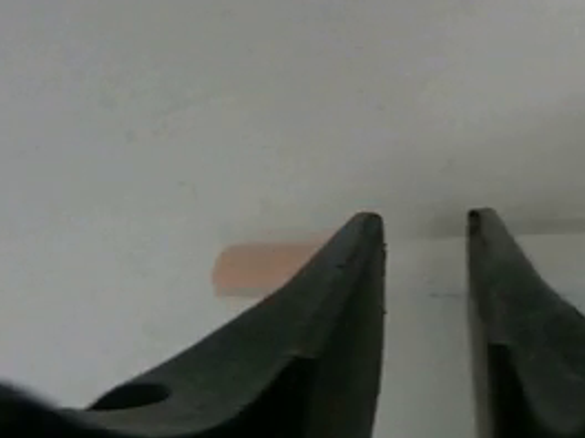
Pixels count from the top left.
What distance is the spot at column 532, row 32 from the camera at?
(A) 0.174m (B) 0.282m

A

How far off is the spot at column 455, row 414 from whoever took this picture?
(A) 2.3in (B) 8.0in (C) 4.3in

B

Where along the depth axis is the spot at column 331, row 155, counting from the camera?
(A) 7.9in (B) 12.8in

A

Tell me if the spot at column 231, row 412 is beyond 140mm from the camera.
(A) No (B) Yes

A

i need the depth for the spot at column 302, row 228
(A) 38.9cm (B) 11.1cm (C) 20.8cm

C

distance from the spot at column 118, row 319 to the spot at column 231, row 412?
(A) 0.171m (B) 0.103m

A

